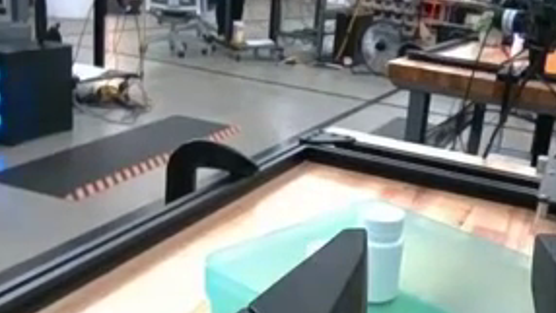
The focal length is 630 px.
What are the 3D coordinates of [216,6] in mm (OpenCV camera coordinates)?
(-496, -1296, 5645)

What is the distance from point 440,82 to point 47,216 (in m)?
1.787

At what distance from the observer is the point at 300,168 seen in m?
0.836

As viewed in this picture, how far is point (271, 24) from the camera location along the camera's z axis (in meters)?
5.631

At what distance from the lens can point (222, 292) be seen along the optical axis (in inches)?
15.76

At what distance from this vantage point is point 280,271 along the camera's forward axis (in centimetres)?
46.3

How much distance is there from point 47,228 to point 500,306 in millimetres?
2397

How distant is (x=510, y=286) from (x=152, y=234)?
323mm

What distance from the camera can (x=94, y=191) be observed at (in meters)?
3.010

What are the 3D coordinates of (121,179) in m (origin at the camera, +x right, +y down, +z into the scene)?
(-0.711, 0.109, 3.158)

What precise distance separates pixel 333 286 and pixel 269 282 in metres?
0.379

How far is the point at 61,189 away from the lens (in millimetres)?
3021

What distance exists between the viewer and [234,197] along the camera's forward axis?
720 mm

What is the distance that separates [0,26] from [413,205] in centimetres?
364.3

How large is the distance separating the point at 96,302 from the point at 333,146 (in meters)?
0.443

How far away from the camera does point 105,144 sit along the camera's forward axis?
3.680 meters

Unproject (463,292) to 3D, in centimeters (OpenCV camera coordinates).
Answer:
(15.3, 11.2, 50.0)

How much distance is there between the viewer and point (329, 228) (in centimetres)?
49.5
